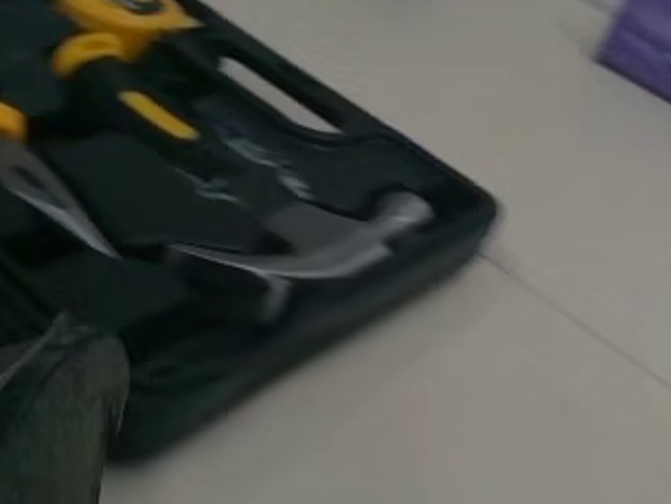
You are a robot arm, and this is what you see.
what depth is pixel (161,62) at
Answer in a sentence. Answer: Measured from the camera, pixel (161,62) is 363 mm away.
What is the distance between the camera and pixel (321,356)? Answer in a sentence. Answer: The photo places pixel (321,356) at a depth of 282 mm.
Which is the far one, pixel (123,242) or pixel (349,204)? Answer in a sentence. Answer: Between pixel (349,204) and pixel (123,242), the one that lies farther from the camera is pixel (349,204).
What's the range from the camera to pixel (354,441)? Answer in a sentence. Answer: The camera sees pixel (354,441) at a depth of 256 mm.
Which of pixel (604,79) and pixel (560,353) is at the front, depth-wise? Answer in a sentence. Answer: In the comparison between pixel (604,79) and pixel (560,353), the closer to the camera is pixel (560,353).
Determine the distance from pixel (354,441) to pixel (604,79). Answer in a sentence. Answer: The Euclidean distance from pixel (354,441) to pixel (604,79) measures 395 mm.
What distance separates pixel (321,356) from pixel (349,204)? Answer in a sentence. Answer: The distance separating pixel (321,356) and pixel (349,204) is roughly 63 mm.
